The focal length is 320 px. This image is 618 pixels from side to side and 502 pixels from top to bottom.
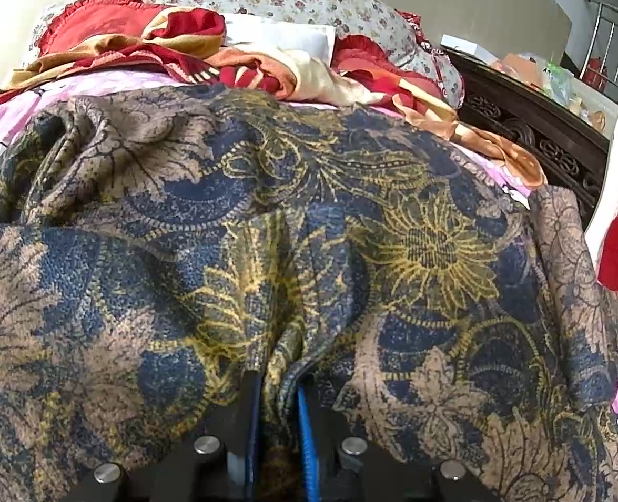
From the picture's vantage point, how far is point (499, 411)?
0.384 feet

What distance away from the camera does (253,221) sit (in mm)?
138

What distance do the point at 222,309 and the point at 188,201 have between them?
59mm

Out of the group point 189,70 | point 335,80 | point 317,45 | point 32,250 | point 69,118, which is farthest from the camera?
point 317,45

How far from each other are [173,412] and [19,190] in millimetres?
136

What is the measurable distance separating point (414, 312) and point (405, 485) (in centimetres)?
9.2

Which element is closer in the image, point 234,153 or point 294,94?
point 234,153

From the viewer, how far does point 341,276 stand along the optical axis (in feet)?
0.432

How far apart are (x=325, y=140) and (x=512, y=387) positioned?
0.172 meters

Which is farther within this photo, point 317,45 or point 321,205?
point 317,45

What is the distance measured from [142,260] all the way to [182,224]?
32 millimetres

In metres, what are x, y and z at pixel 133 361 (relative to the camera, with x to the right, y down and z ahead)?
(-0.054, 0.033, 0.085)

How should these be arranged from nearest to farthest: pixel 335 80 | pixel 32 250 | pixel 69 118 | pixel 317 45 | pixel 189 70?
pixel 32 250, pixel 69 118, pixel 189 70, pixel 335 80, pixel 317 45

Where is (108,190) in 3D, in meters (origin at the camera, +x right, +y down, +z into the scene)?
(-0.094, -0.032, 0.131)

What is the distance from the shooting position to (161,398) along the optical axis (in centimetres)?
8.3

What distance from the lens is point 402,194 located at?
184mm

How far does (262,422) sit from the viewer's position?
0.292 ft

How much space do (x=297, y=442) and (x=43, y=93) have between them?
31.5 centimetres

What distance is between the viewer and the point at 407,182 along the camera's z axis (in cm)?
19.0

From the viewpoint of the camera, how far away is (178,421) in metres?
0.081

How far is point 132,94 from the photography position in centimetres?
17.3

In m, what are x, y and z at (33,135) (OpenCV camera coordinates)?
(-0.141, -0.070, 0.116)

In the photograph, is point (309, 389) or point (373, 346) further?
point (373, 346)
